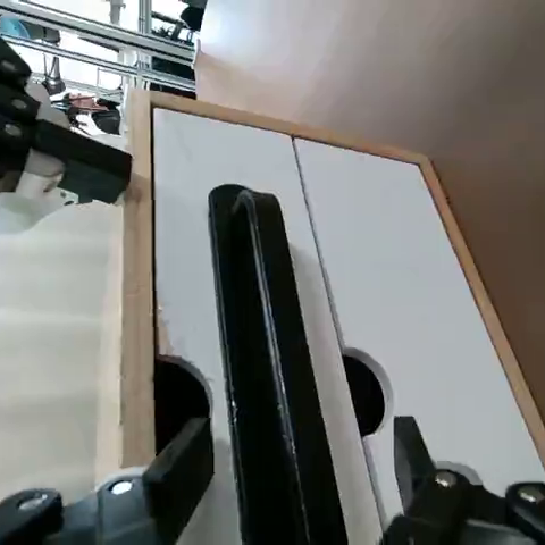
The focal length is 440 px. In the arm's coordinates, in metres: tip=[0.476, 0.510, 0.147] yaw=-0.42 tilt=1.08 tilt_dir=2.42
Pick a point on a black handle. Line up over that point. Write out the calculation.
Black handle: pixel (261, 376)
Spot straight below the gripper: (305, 428)
Offset right in the image ≈ -0.017 m
Offset up in the image ≈ 0.018 m
Image right, in the arm's axes = (cos(yaw), sin(yaw)) = (cos(-0.42), sin(-0.42)) = (0.913, -0.408)
Image up, in the arm's axes = (-sin(yaw), cos(yaw)) = (0.408, 0.913)
Move = offset right × image right + offset up × image up = -0.017 × (0.913, -0.408) + 0.018 × (0.408, 0.913) = (-0.008, 0.023) m
Goal = tip + move = (0.476, 0.510) + (-0.008, 0.023) = (0.468, 0.533) m
Length of the move = √((-0.008)² + 0.023²) = 0.024 m
Lined up already (within 0.02 m)? 0.024 ≥ 0.02, so no
